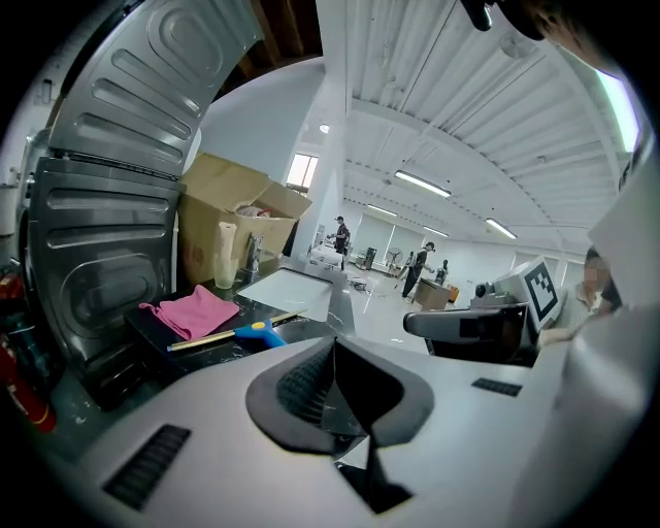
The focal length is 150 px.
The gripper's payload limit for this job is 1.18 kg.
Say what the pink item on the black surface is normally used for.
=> It looks like a cloth, which is normally used for wiping or cleaning surfaces.
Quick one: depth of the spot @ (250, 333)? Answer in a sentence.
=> From where the picture was taken, the spot @ (250, 333) is about 0.27 m away.
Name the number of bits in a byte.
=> Eight bits
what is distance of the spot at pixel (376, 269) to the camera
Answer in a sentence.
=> The distance between the lens and the spot at pixel (376, 269) is 4.39 m.
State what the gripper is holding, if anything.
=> The gripper doesn't appear to be holding anything.
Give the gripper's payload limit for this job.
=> 1.18 kg
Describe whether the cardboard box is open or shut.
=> The cardboard box is open, with its flaps spread out.
